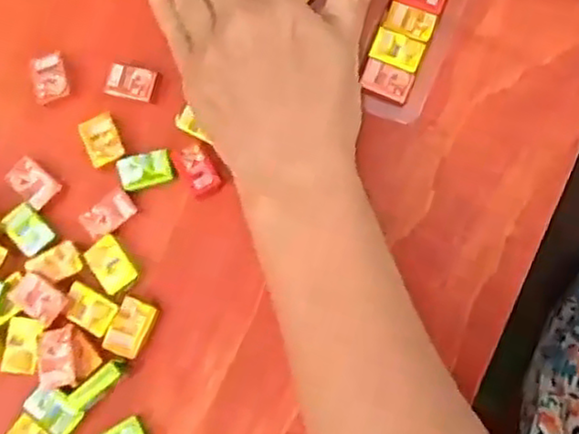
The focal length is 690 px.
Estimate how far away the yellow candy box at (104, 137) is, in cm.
34.7
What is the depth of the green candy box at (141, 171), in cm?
34.3
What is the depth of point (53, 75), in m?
0.35
